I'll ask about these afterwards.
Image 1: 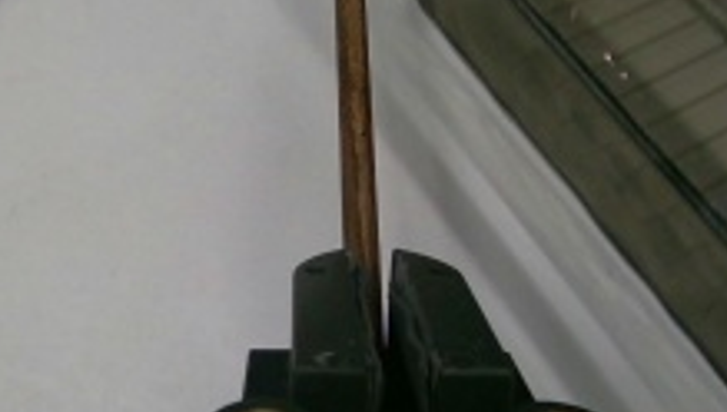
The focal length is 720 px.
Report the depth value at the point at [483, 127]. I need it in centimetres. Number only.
18

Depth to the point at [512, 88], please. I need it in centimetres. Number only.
18

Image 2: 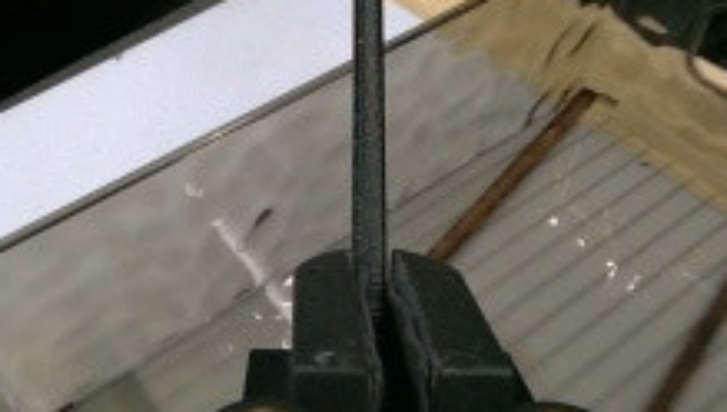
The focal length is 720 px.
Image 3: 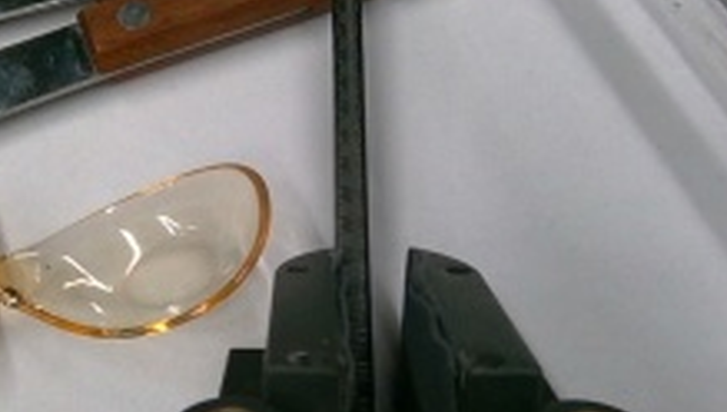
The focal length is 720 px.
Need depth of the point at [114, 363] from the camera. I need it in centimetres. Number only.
11

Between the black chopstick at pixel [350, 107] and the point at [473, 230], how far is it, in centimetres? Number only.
3

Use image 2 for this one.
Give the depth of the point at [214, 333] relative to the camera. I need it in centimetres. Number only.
24

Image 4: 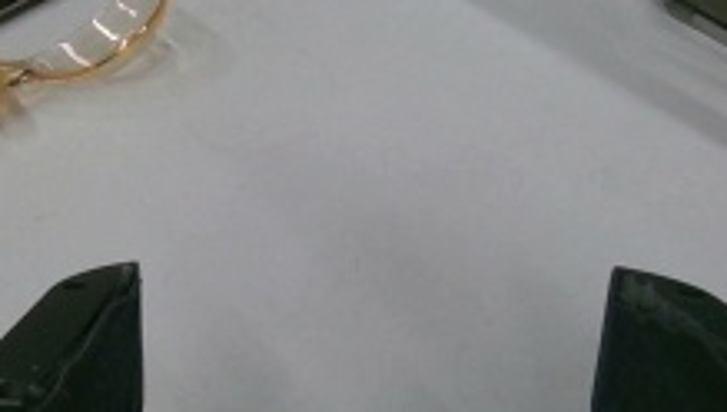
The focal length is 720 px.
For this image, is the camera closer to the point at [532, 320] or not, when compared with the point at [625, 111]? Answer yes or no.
Yes.

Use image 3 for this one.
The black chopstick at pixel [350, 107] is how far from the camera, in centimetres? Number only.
12

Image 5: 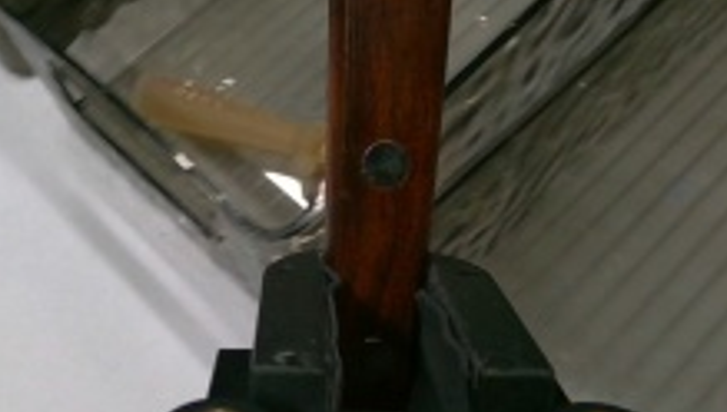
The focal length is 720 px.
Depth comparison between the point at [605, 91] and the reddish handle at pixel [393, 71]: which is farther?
point at [605, 91]

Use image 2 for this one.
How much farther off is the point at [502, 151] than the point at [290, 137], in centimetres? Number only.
8

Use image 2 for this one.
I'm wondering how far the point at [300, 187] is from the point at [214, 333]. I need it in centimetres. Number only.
6

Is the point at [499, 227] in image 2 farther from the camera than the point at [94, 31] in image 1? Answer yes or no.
Yes.

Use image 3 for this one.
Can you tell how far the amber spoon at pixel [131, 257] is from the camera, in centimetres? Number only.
12

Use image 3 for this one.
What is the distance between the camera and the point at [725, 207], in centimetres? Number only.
12

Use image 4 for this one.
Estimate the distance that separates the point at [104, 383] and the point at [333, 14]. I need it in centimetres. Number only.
15

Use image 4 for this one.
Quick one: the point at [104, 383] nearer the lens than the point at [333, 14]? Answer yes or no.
Yes.

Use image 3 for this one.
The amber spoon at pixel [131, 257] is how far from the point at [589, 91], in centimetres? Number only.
9

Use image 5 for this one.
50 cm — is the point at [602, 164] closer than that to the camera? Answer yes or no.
Yes.

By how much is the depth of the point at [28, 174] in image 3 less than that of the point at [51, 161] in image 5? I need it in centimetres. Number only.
17

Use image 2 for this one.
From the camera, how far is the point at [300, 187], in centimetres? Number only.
23

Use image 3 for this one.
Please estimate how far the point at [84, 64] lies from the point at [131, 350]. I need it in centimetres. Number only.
5

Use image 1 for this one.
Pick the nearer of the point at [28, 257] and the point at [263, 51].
point at [28, 257]

